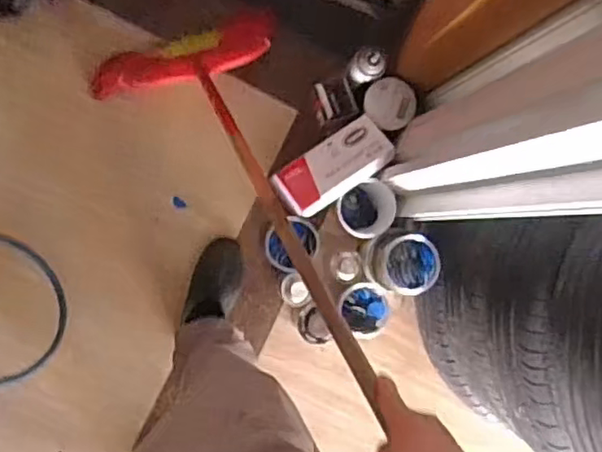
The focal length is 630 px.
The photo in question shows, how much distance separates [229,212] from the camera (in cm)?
129.8

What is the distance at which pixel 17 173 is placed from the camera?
4.255 ft

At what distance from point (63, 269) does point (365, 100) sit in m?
0.700

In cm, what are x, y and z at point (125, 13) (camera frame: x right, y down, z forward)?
(-35.6, -43.2, 126.6)

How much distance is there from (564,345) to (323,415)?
66.7cm

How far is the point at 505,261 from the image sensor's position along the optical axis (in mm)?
922

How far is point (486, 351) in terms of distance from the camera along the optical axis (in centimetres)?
99.8

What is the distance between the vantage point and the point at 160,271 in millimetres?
1287

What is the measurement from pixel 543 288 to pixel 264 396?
16.83 inches

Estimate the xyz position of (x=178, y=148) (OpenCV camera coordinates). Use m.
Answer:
(-0.249, -0.158, 1.278)

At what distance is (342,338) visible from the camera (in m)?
0.706

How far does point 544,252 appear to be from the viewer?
33.36 inches

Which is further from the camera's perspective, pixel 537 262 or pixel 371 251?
pixel 371 251

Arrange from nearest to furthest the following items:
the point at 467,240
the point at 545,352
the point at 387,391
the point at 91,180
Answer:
1. the point at 387,391
2. the point at 545,352
3. the point at 467,240
4. the point at 91,180

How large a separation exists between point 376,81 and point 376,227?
12.06 inches

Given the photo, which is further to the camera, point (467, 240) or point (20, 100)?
point (20, 100)

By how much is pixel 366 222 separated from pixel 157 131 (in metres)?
0.470

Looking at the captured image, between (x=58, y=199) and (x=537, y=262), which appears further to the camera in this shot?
(x=58, y=199)

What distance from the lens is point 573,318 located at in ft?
2.501

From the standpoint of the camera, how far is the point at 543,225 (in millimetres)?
846

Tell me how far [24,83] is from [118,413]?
681 mm

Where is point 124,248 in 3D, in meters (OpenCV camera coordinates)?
(-0.362, 0.046, 1.299)

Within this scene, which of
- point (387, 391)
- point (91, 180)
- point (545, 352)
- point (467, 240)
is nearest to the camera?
point (387, 391)
